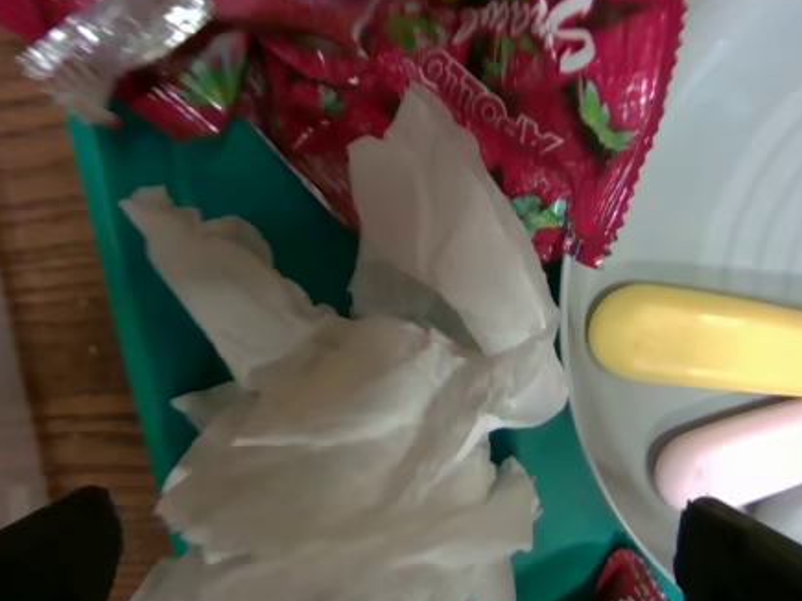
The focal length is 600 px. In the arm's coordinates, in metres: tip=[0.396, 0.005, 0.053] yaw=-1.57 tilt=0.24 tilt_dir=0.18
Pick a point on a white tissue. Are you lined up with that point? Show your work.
White tissue: at (347, 509)
Where the gripper would land: (396, 481)
Offset right in the image ≈ -0.009 m
Offset up in the image ≈ -0.006 m
Image right, in the arm's axes = (cos(yaw), sin(yaw)) = (cos(-1.57), sin(-1.57)) = (0.001, -1.000)
Image up, in the arm's axes = (-sin(yaw), cos(yaw)) = (1.000, 0.001)
Move = offset right × image right + offset up × image up = -0.009 × (0.001, -1.000) + (-0.006) × (1.000, 0.001) = (-0.006, 0.009) m
New position = tip + move = (0.396, 0.005) + (-0.006, 0.009) = (0.390, 0.014) m
Distance to move = √((-0.006)² + 0.009²) = 0.011 m
Lined up (within 0.02 m)? 0.011 < 0.02, so yes
